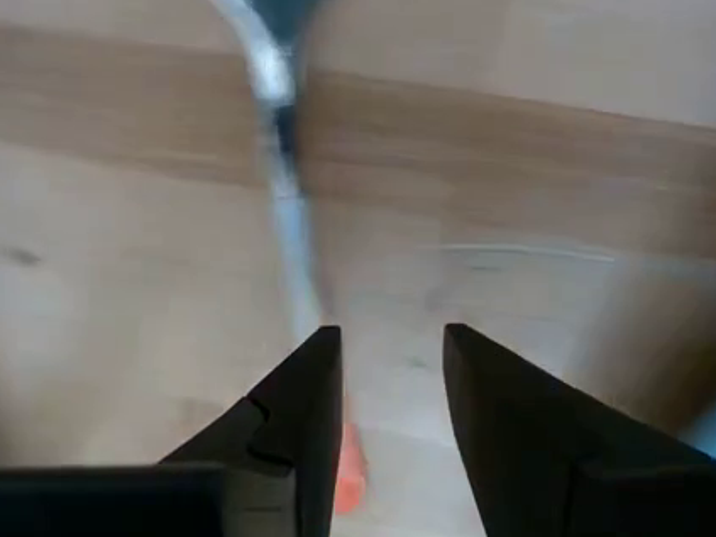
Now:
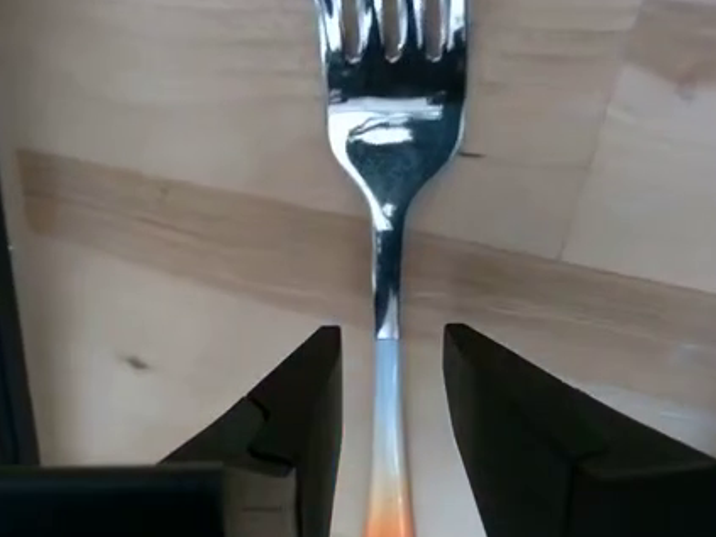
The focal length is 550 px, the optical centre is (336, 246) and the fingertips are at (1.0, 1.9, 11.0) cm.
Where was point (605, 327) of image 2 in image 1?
[524, 167]
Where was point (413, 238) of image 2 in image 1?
[307, 79]
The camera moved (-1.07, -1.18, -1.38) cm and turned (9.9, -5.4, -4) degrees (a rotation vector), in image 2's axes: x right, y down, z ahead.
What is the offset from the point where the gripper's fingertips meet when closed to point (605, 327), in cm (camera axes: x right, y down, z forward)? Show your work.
In image 1: (524, 167)
Lens distortion: small
Corrected for the turn = (524, 167) rotated by (-9.9, 5.4, 4) degrees = (584, 277)
Shift in y = 277 - 327 = -50 px
Pixels from centre = 277 - 246 = 31 px
Depth = (focal length * move down - pixels from centre * move ahead) / shift = (550 * (-1.18) - 31 * (-1.38)) / (-50) = (-649 - (-42.78)) / (-50) = -606.22 / (-50) = 12.1 cm
Right of the camera = (x - centre x) * depth / focal length = (605 - 336) * 12.1 / 550 = 5.9 cm
Down from the camera = (y - centre y) * depth / focal length = (327 - 246) * 12.1 / 550 = 1.8 cm
Offset = (right, down, depth) - fingertips = (5.9, 1.8, 12.1) - (1.0, 1.9, 11.0) = (4.9, -0.1, 1.1) cm
Would closing now pinch that exact spot? maybe
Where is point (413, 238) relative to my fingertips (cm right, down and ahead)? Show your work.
In image 1: (307, 79)
Lens distortion: small
Corrected for the turn = (307, 79) rotated by (-9.9, 5.4, 4) degrees = (367, 179)
Shift in y = 179 - 238 = -59 px
Pixels from centre = 179 - 246 = -67 px
Depth = (focal length * move down - pixels from centre * move ahead) / shift = (550 * (-1.18) - (-67) * (-1.38)) / (-59) = (-649 - 92.46) / (-59) = -741.46 / (-59) = 12.6 cm
Right of the camera = (x - centre x) * depth / focal length = (413 - 336) * 12.6 / 550 = 1.8 cm
Down from the camera = (y - centre y) * depth / focal length = (238 - 246) * 12.6 / 550 = -0.2 cm
Offset = (right, down, depth) - fingertips = (1.8, -0.2, 12.6) - (1.0, 1.9, 11.0) = (0.8, -2.1, 1.6) cm
Would closing now pinch that exact spot? no
